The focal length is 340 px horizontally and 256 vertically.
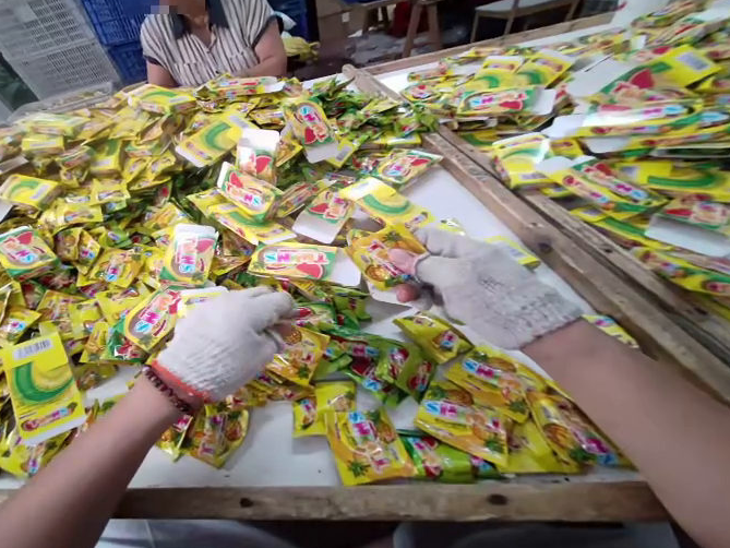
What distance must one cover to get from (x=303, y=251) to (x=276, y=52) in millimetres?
962

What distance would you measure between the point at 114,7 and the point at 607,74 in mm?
1952

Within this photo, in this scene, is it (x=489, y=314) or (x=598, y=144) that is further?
(x=598, y=144)

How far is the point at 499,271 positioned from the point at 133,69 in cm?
216.9

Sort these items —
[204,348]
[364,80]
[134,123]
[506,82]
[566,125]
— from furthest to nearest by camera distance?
1. [364,80]
2. [506,82]
3. [566,125]
4. [134,123]
5. [204,348]

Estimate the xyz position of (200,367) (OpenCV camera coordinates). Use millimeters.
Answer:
(-111, 87, 227)

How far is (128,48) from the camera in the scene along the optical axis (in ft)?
4.219

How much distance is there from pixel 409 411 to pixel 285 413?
0.348ft

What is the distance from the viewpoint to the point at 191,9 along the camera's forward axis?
0.703m

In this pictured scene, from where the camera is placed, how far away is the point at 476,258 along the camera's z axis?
0.981 feet

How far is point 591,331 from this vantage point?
0.285 m

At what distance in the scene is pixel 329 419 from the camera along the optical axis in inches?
12.89

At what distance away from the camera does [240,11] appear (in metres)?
0.765

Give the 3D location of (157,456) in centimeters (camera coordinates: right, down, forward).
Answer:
(-18.7, 22.5, 30.4)

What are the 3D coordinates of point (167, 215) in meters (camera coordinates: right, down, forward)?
(-0.266, -0.104, 0.414)

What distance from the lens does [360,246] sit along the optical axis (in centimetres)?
31.3

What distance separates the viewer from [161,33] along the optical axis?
0.748 meters

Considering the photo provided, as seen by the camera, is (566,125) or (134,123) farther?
(566,125)

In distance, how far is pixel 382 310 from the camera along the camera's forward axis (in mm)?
422

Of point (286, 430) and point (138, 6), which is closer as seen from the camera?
point (286, 430)

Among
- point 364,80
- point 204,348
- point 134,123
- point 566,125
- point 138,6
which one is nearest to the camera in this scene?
point 204,348

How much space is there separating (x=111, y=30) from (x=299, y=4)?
2.732m

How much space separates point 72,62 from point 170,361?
239.9cm
